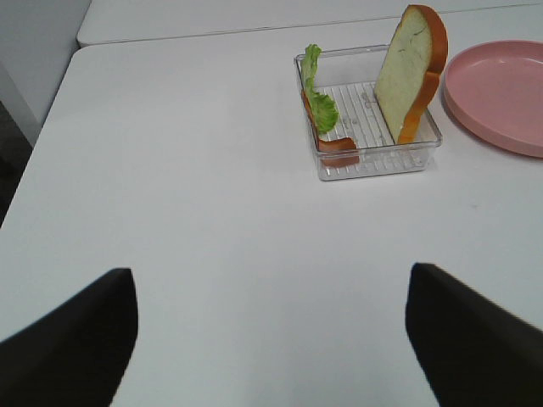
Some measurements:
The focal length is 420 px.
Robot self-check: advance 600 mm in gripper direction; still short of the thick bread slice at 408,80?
no

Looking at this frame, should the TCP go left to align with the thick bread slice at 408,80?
no

